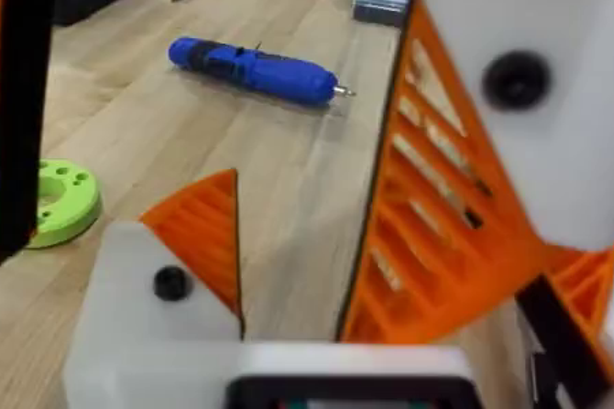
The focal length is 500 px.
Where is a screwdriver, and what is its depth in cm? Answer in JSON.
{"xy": [291, 79], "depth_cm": 54.5}
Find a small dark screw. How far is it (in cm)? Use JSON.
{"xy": [173, 285], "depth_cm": 10.3}
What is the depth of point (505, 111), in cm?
10.6
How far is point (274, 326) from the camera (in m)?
0.332
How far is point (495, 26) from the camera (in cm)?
10.0
